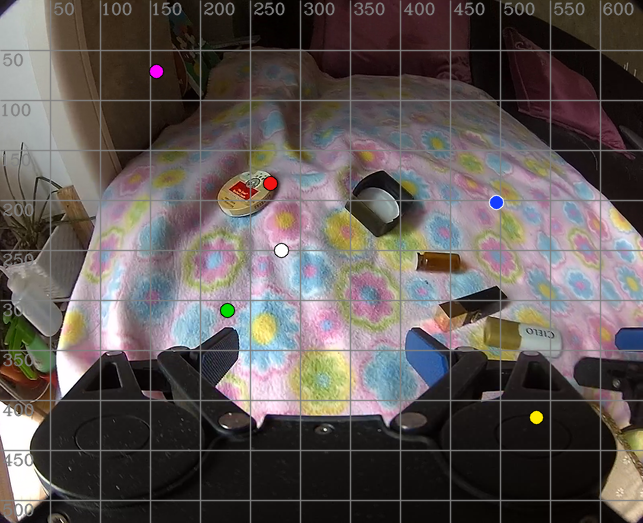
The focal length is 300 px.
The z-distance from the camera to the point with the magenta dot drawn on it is 17.9 inches.
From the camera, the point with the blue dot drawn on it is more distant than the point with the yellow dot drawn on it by 12.6 inches.
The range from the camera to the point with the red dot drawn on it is 13.5 inches.
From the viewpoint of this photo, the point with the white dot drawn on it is 12.0 inches away.
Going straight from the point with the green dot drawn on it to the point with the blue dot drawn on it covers 14.7 inches.
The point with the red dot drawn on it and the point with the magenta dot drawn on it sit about 16.9 inches from each other.
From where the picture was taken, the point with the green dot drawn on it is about 10.2 inches away.
